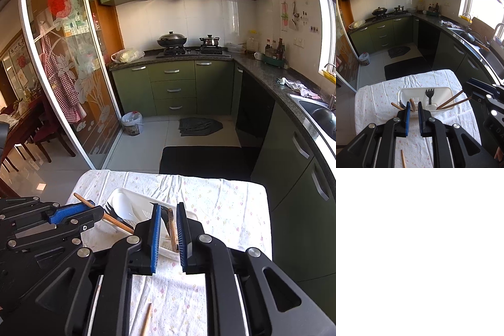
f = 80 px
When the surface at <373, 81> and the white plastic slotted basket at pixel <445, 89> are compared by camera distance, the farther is the surface at <373, 81>.
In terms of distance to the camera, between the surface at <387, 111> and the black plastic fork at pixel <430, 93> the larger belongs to the surface at <387, 111>.
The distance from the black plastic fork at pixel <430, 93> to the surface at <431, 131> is 6.5 inches.
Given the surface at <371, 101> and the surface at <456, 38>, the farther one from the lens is the surface at <456, 38>.
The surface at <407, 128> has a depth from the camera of 2.8 inches.
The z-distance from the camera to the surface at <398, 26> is 47.7 inches.
